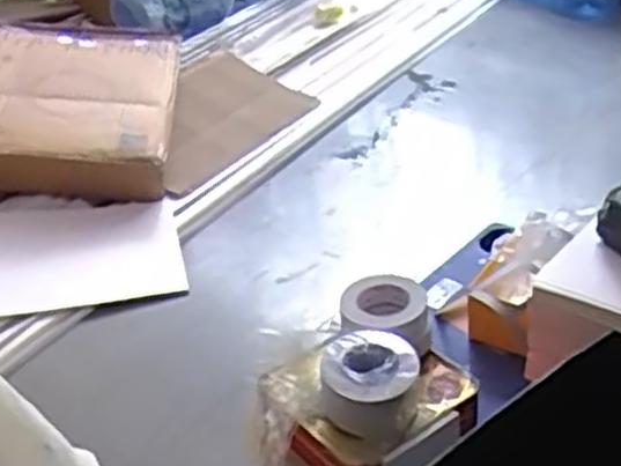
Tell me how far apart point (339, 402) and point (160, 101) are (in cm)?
147.6

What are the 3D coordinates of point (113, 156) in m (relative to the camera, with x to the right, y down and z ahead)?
(-0.498, -0.194, 2.268)

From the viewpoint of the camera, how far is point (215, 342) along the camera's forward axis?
1955 mm

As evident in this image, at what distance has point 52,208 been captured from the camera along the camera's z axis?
2321 mm

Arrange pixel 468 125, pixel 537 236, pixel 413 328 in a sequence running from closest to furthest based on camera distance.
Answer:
pixel 413 328
pixel 537 236
pixel 468 125

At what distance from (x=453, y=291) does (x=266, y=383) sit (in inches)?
22.26

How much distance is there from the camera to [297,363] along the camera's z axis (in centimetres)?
128.0

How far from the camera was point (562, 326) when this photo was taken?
1.346 m

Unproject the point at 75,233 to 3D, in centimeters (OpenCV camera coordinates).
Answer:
(-61.0, 0.0, 233.2)

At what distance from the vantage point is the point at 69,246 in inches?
91.42

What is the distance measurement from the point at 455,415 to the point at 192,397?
32.91 inches

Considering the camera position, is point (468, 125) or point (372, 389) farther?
point (468, 125)

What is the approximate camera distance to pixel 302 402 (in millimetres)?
1222

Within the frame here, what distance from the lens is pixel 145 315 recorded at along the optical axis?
208.2cm

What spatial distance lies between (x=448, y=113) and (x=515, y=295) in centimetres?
142.0

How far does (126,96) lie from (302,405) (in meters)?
1.453

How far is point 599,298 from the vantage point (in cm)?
125.7

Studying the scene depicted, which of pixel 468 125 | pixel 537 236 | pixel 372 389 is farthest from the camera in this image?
pixel 468 125

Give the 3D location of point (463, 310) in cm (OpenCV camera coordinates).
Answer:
(28.0, 14.2, 162.5)

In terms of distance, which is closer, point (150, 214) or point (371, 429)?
point (371, 429)

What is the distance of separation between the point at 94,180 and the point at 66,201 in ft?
0.319

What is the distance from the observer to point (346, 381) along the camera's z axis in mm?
1161
